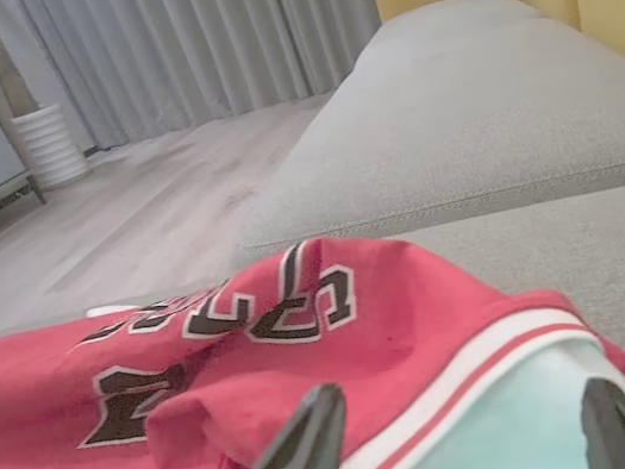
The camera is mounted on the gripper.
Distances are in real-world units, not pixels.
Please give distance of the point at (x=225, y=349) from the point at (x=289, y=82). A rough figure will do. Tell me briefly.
About 3.7 meters apart.
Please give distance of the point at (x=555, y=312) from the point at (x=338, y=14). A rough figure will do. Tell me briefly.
About 3.7 meters apart.
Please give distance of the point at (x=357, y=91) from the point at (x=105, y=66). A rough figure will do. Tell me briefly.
About 3.3 meters apart.
